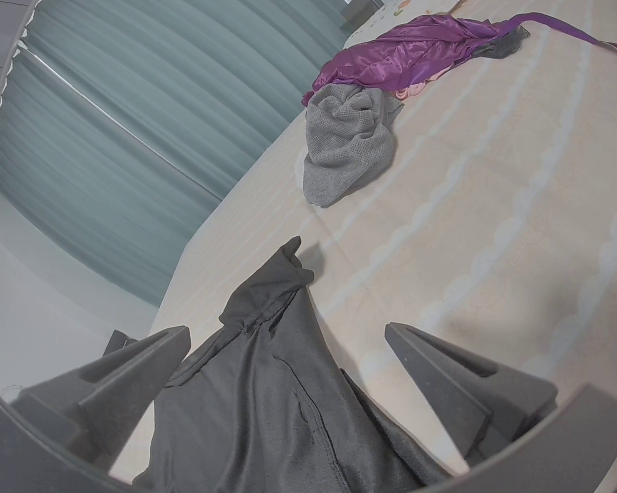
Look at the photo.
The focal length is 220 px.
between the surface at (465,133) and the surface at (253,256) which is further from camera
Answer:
surface at (253,256)
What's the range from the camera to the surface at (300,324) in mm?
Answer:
224
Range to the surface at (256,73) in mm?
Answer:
1097
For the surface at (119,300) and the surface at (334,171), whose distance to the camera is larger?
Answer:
surface at (119,300)
